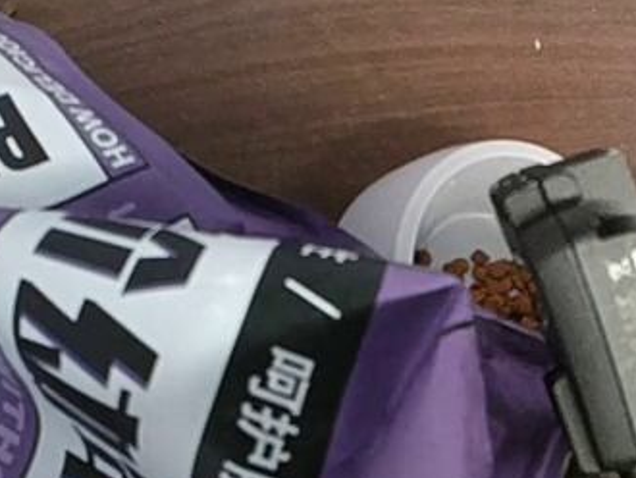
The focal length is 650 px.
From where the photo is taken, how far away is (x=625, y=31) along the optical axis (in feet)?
1.377

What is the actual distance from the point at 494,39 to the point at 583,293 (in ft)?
1.048

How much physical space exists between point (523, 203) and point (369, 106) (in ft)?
0.792

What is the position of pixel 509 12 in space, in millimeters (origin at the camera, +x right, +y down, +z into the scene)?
(121, -147, 389)

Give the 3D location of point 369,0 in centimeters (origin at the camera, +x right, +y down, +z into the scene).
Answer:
(2.9, -13.8, 36.0)

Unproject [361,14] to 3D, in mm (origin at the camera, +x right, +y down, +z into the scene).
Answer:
(24, -128, 355)

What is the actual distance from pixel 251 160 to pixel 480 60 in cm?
15.6

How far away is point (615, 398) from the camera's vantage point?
3.74 inches

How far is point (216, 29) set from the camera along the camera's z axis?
1.076ft

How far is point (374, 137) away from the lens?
33.4 cm

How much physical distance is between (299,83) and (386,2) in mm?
82

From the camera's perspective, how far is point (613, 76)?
0.401 meters

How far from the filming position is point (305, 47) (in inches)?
13.34

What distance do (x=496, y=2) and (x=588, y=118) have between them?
0.305ft

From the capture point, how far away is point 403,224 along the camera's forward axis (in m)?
0.269

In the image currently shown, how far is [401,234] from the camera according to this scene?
26.8 centimetres

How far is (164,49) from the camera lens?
0.317 meters

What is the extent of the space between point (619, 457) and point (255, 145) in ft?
0.809
